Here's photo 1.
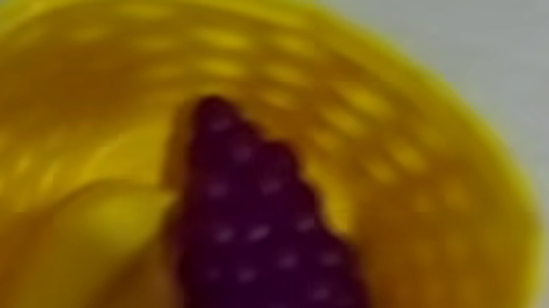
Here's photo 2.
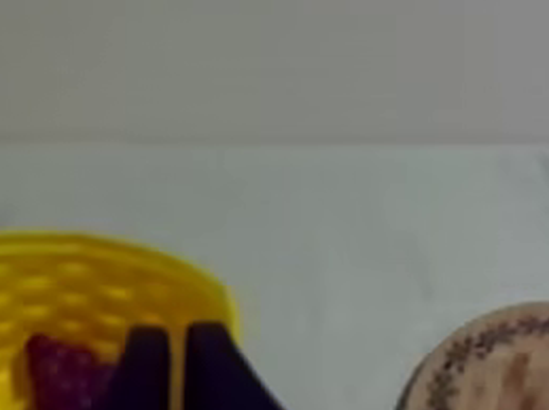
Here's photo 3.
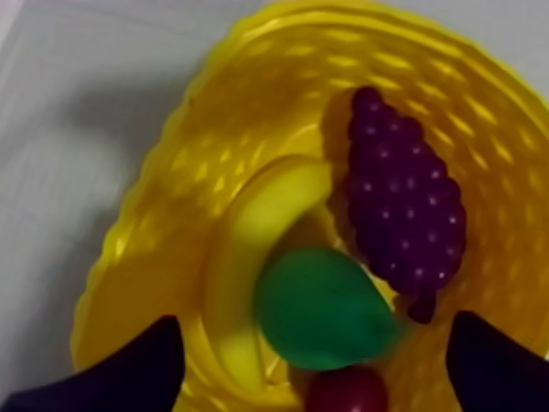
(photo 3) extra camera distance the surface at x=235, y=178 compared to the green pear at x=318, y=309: 1.6 inches.
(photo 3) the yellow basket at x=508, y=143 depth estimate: 7.5 inches.
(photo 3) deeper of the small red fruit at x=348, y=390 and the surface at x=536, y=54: The surface at x=536, y=54.
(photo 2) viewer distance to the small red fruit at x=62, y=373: 19.4 inches.
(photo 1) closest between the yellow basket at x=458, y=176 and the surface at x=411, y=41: The yellow basket at x=458, y=176.
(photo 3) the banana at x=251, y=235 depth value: 9.2 inches.
